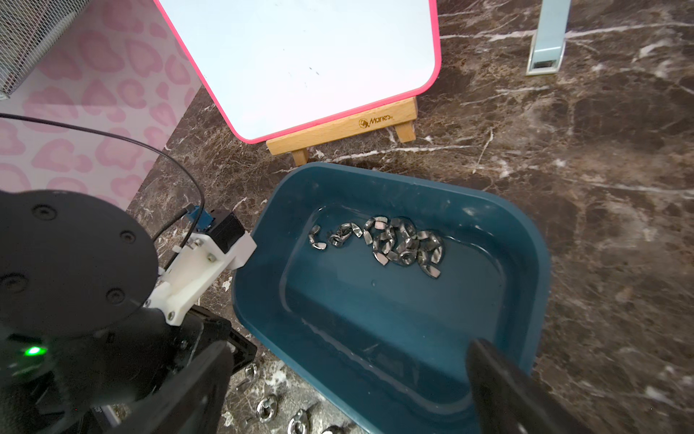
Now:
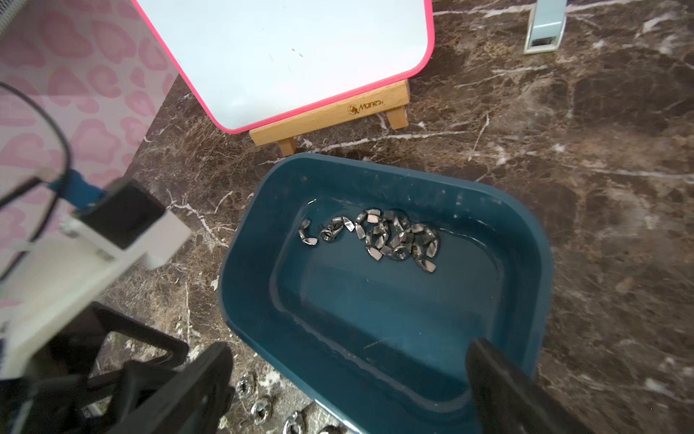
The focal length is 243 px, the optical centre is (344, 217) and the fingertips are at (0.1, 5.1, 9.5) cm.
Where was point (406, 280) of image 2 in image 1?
[411, 284]
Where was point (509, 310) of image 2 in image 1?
[511, 315]
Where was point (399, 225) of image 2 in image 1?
[405, 232]
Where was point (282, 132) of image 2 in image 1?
[296, 143]
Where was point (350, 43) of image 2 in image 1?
[363, 63]
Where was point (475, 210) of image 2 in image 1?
[479, 219]
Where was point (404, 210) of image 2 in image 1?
[410, 218]
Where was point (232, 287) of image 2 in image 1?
[245, 288]
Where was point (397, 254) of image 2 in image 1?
[402, 260]
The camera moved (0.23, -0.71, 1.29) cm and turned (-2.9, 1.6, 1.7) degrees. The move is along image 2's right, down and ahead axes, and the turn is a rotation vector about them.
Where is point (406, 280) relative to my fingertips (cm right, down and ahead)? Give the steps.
Match in image 1: (411, 284)
Lens distortion: small
Without the rotation = (411, 284) rotated by (2.9, -1.6, -1.7) degrees = (405, 269)
Parallax in y = 269 - 280 = -11 px
Pixels from centre = 269 - 217 = 52 px
Depth = (focal length × move down - pixels from centre × move ahead) / parallax = (243 × (-0.71) - 52 × 1.29) / (-11) = (-172.53 - 67.08) / (-11) = -239.61 / (-11) = 21.8 cm
Right of the camera ≈ 5.6 cm
Down from the camera ≈ 5.2 cm
Offset = (right, down, depth) - fingertips = (5.6, 5.2, 21.8) - (0.1, 5.1, 9.5) = (5.5, 0.1, 12.3) cm
Would closing now pinch that exact spot? no
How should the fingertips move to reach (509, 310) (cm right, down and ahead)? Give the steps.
Match in image 1: (511, 315)
Lens distortion: small
Without the rotation = (511, 315) rotated by (2.9, -1.6, -1.7) degrees = (501, 295)
Parallax in y = 295 - 310 = -15 px
Pixels from centre = 295 - 217 = 78 px
Depth = (focal length × move down - pixels from centre × move ahead) / parallax = (243 × (-0.71) - 78 × 1.29) / (-15) = (-172.53 - 100.62) / (-15) = -273.15 / (-15) = 18.2 cm
Right of the camera ≈ 12.4 cm
Down from the camera ≈ 6.5 cm
Offset = (right, down, depth) - fingertips = (12.4, 6.5, 18.2) - (0.1, 5.1, 9.5) = (12.3, 1.4, 8.7) cm
Would closing now pinch that exact spot? no
